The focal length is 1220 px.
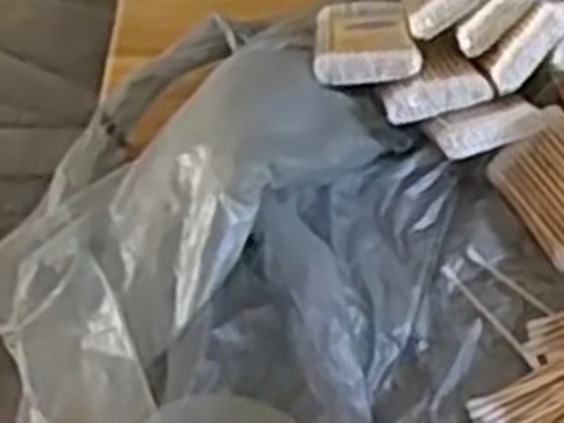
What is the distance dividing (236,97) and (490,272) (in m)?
0.160

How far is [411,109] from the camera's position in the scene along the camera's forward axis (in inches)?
24.73

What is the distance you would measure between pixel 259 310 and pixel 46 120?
0.611 meters

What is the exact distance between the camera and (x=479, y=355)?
61.0 cm

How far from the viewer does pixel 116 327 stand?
1.837 ft

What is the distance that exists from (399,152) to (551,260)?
0.103 m

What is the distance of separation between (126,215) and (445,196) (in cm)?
17.4

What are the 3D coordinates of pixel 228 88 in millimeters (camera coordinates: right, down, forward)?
(-27, -63, 625)

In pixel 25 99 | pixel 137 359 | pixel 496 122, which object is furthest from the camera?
pixel 25 99

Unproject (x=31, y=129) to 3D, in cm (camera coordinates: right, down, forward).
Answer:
(-22.9, -7.5, 114.5)

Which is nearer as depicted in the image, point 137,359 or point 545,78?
point 137,359

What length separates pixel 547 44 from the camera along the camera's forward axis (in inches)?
24.42

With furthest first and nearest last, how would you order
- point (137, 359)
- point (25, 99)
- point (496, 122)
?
point (25, 99) → point (496, 122) → point (137, 359)

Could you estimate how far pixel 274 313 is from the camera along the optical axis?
60.2 centimetres

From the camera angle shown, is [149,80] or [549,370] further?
[149,80]

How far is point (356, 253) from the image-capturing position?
632mm

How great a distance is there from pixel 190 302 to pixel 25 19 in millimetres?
700

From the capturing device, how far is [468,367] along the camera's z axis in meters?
0.604

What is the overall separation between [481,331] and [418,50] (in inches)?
6.00

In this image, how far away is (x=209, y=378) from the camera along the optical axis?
560 mm

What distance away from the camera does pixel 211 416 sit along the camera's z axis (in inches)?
21.56

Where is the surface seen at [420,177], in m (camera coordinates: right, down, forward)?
(0.075, -0.019, 0.659)

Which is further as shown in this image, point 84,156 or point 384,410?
point 84,156
